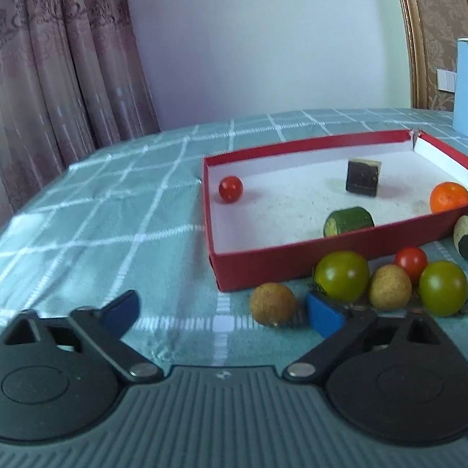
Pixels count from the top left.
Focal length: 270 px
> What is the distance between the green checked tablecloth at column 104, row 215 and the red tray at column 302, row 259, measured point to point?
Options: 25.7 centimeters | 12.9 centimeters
25.7 centimeters
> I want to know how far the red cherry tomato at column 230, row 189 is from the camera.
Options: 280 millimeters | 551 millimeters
280 millimeters
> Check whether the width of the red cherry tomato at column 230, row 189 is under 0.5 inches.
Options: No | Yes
No
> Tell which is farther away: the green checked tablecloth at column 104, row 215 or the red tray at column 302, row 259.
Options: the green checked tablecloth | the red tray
the green checked tablecloth
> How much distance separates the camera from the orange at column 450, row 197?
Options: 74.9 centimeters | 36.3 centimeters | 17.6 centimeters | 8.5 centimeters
17.6 centimeters
